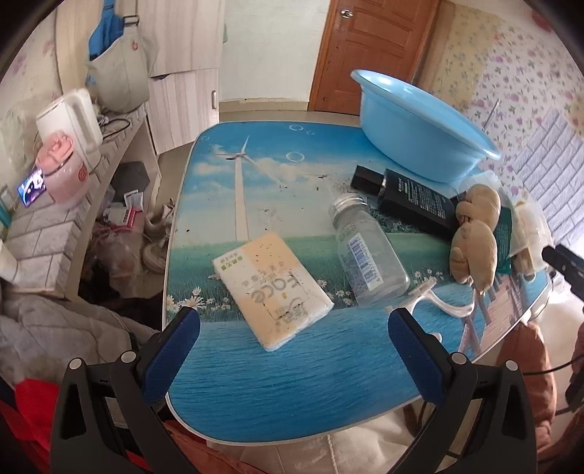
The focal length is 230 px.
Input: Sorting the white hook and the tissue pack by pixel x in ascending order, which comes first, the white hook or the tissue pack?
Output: the tissue pack
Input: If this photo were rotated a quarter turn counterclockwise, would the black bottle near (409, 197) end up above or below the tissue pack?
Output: above
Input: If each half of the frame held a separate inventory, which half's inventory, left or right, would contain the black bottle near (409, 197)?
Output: right
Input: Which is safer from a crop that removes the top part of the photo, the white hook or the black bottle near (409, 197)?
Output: the white hook
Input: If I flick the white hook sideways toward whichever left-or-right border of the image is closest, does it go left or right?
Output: right
